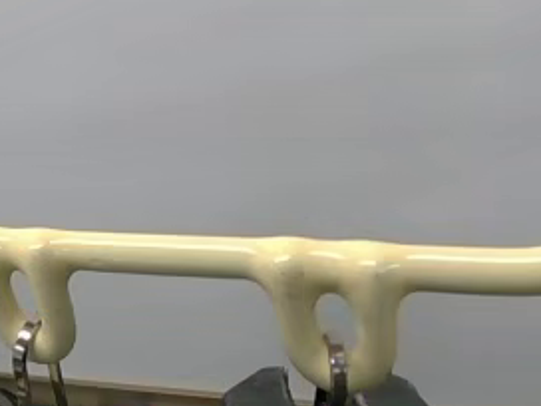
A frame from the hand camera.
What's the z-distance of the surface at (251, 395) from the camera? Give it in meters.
It's 0.082 meters away.
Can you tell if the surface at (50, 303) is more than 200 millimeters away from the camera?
nope
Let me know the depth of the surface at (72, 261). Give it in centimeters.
The depth is 9.5 centimeters.
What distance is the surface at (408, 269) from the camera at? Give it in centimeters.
About 8.4 centimeters from the camera.
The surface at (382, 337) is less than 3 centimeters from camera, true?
nope
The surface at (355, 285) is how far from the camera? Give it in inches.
3.3 inches or so.
